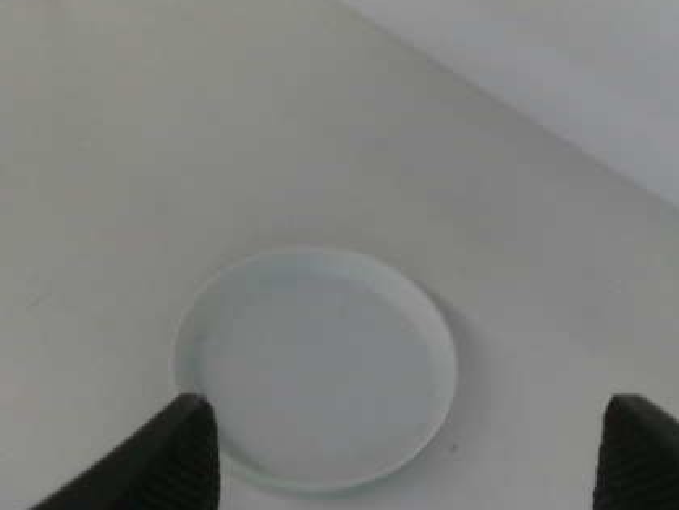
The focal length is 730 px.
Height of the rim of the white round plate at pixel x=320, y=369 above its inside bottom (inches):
0.6 inches
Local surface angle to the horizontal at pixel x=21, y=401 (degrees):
0 deg
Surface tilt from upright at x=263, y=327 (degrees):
89 deg
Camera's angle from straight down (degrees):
41 deg
